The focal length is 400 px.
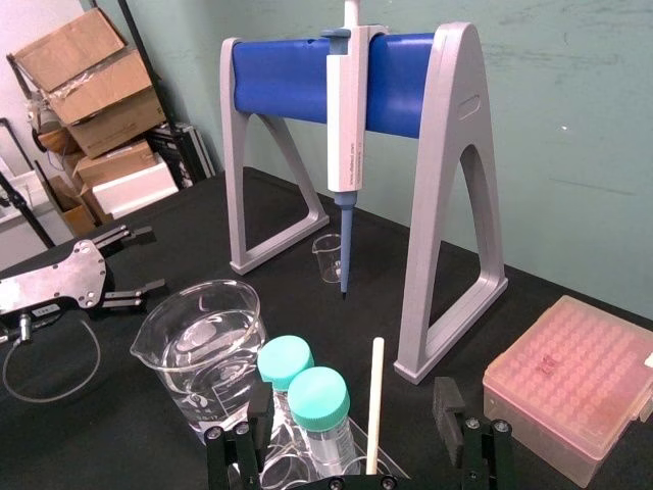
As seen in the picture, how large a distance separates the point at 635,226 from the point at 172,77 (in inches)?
66.49

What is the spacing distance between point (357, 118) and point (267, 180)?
0.51 meters

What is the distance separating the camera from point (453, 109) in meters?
0.26

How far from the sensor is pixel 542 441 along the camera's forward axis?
10.94 inches

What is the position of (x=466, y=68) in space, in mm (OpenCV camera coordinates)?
(88, -118, 258)

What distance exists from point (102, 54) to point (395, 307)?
65.79 inches

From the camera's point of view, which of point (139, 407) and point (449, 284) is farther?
point (449, 284)

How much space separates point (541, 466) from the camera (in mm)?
285

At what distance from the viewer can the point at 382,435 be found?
12.78 inches

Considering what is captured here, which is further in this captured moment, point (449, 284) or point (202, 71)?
point (202, 71)

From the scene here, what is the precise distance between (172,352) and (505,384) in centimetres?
25.0

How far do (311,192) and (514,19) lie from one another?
0.39 m

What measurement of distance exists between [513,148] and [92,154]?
1.66 metres

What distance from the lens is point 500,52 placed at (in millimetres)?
622

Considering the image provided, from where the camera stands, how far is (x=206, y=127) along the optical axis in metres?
1.66

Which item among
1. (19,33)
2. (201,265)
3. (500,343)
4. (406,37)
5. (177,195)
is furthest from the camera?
(19,33)

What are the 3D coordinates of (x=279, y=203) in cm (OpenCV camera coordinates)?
(-9.0, -8.4, 70.8)

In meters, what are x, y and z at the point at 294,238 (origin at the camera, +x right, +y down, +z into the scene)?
(-0.052, -0.019, 0.579)

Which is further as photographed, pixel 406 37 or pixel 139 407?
pixel 139 407

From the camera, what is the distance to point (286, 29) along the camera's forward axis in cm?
97.7

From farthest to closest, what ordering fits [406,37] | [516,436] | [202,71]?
[202,71]
[516,436]
[406,37]

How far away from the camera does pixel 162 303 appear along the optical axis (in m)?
0.33

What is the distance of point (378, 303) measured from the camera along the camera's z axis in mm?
454
